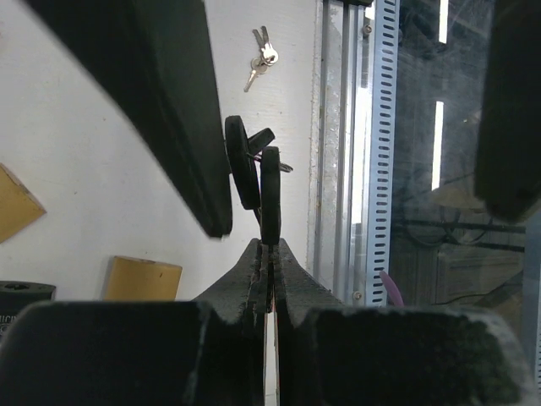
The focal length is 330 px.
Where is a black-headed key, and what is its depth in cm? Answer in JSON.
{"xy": [269, 193], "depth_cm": 9.1}
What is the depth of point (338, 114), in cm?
42.3
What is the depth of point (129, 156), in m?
0.34
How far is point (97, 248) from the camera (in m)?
0.33
